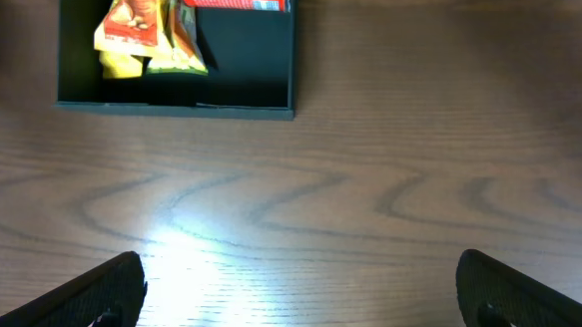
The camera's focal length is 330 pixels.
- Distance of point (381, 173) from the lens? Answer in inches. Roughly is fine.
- 14 inches
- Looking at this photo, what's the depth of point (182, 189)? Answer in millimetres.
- 348 millimetres
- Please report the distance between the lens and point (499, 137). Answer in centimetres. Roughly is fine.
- 34 centimetres
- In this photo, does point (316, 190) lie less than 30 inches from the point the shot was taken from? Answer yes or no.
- yes
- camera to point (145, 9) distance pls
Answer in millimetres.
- 280 millimetres
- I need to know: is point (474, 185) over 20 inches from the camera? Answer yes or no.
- no
